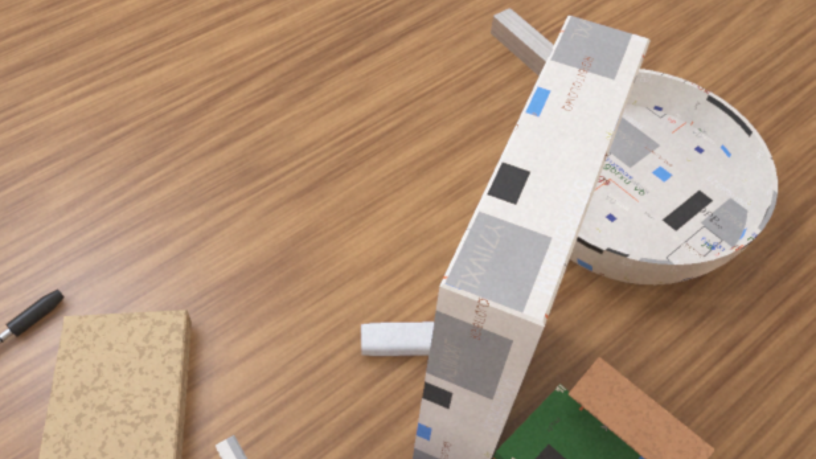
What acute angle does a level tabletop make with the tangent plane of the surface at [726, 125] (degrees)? 82
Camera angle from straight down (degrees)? 36
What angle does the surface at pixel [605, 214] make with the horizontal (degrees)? 0
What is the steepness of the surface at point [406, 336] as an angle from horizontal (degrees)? 0
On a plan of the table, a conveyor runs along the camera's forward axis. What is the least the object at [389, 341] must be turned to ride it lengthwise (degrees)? 83
